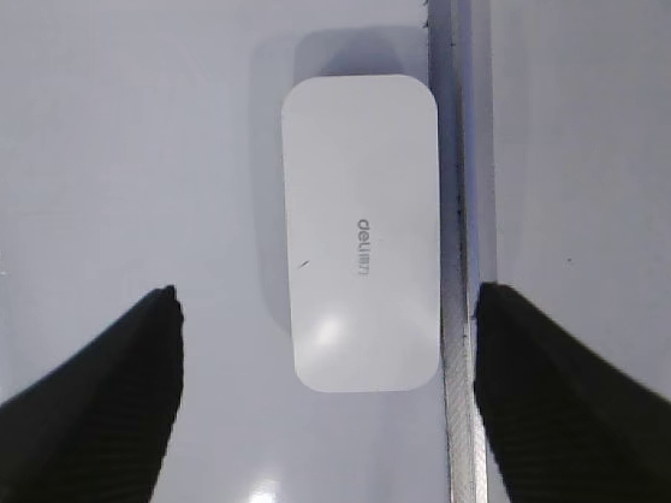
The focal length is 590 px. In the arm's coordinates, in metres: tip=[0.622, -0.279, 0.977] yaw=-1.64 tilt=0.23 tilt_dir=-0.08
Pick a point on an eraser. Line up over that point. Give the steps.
Eraser: pixel (361, 235)
Spot straight below the gripper: (321, 205)
Offset right in the picture ≈ 0.016 m
Offset up in the picture ≈ -0.012 m
Picture right, in the arm's axes = (cos(yaw), sin(yaw)) = (cos(-1.64), sin(-1.64)) = (-0.069, -0.998)
Picture up, in the arm's axes = (-sin(yaw), cos(yaw)) = (0.998, -0.069)
Move = offset right × picture right + offset up × picture up = 0.016 × (-0.069, -0.998) + (-0.012) × (0.998, -0.069) = (-0.013, -0.015) m
New position = tip + move = (0.622, -0.279) + (-0.013, -0.015) = (0.609, -0.294) m
Distance to move = √((-0.013)² + (-0.015)²) = 0.01985 m
Lined up to begin with (within 0.02 m)? 0.01985 < 0.02, so yes
